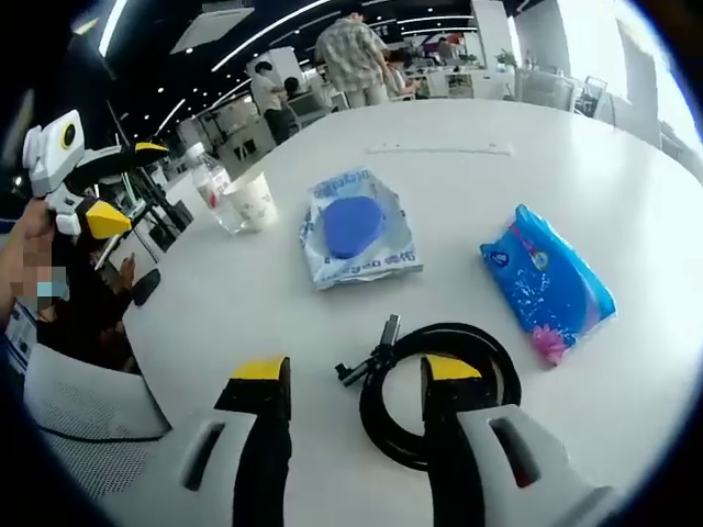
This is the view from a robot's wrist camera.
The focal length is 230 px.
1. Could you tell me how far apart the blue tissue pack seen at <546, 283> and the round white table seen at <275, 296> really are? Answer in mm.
The blue tissue pack seen at <546, 283> and the round white table seen at <275, 296> sit about 264mm from each other.
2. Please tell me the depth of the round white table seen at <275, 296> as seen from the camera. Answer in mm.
In this image, the depth of the round white table seen at <275, 296> is roughly 247mm.
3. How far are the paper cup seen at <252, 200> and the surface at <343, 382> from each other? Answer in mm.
The Euclidean distance from the paper cup seen at <252, 200> to the surface at <343, 382> measures 282mm.
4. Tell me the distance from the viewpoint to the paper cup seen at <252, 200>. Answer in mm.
The photo places the paper cup seen at <252, 200> at a depth of 316mm.
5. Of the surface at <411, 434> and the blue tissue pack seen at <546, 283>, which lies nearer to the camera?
From the camera's viewpoint, the closer of the surface at <411, 434> and the blue tissue pack seen at <546, 283> is the surface at <411, 434>.
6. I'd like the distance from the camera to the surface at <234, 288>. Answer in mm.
Seen from the camera, the surface at <234, 288> lies at a depth of 279mm.
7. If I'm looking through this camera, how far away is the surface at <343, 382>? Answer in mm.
Along the camera's viewing axis, the surface at <343, 382> is 152mm out.
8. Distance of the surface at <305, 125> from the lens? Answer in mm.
The distance between the lens and the surface at <305, 125> is 2633mm.
